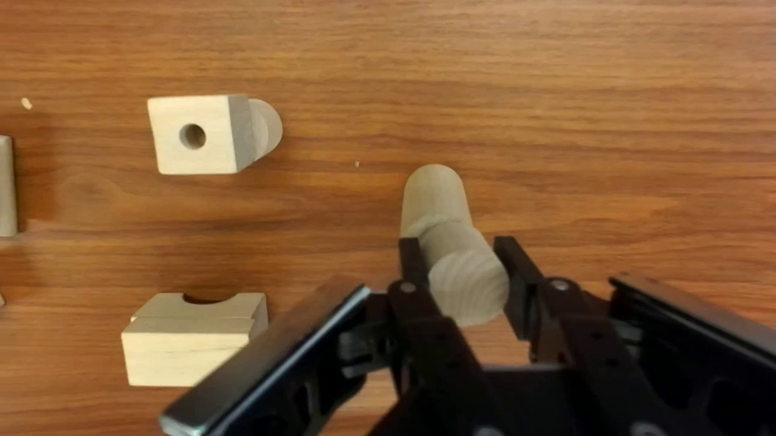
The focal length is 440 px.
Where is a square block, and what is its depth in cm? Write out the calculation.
Position in the image: (200, 123)
Edges: (153, 136), (254, 133)
Size in pixels = √((254 - 153)² + (136 - 133)²) = 101 px
Physical size ≈ 4.0 cm
Depth = focal length · physical size / size in pixels = 440 · 4.0 / 101 = 17.4 cm
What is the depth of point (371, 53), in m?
0.22
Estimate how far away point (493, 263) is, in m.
0.15
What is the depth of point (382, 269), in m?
0.25
